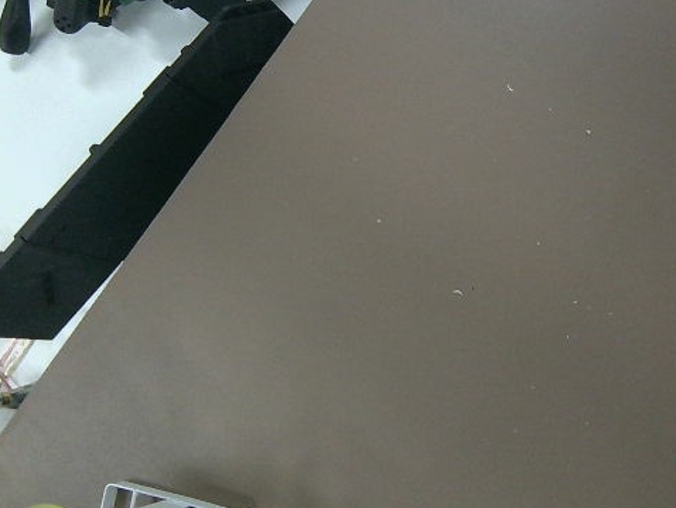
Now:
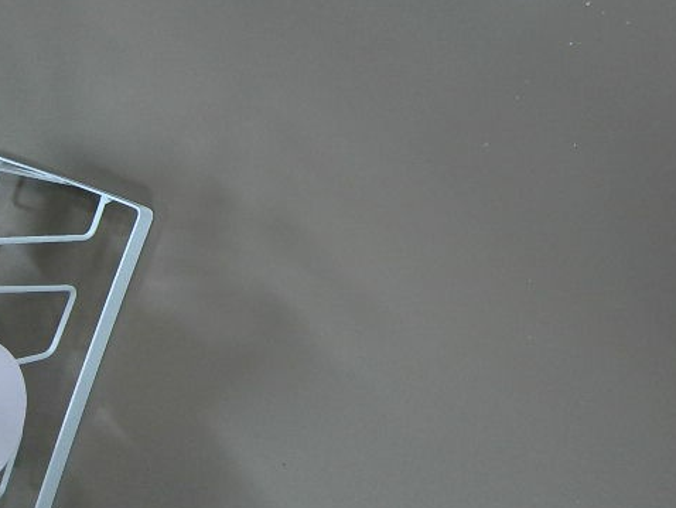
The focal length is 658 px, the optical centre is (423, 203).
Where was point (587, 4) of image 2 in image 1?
[574, 302]
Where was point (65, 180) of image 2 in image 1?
[189, 504]
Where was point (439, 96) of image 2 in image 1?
[470, 394]
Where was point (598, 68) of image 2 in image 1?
[593, 355]
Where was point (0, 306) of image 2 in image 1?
out of view
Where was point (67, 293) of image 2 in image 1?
out of view
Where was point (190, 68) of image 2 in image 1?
[272, 393]
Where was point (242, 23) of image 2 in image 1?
[308, 351]
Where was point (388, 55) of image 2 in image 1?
[424, 364]
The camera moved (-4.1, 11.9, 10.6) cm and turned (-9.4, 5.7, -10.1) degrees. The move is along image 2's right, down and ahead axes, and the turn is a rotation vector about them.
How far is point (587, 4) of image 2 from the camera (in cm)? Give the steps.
In image 1: (574, 302)
Lens distortion: small
Corrected for the turn = (574, 302) rotated by (9.4, -5.7, 10.1) degrees = (495, 212)
Disparity in y = 212 − 4 = 208 px
Pixels from centre = 212 − 203 = 9 px
Depth = (focal length × move down − pixels from centre × move ahead) ÷ disparity = (658 × 11.9 − 9 × 10.6) ÷ 208 = (7830.2 − 95.4) ÷ 208 = 7734.8 ÷ 208 = 37.2 cm
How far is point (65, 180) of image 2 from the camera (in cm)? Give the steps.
In image 1: (189, 504)
Lens distortion: small
Corrected for the turn = (189, 504) rotated by (9.4, -5.7, 10.1) degrees = (88, 342)
Disparity in y = 342 − 180 = 162 px
Pixels from centre = 342 − 203 = 139 px
Depth = (focal length × move down − pixels from centre × move ahead) ÷ disparity = (658 × 11.9 − 139 × 10.6) ÷ 162 = (7830.2 − 1473.4) ÷ 162 = 6356.8 ÷ 162 = 39.2 cm
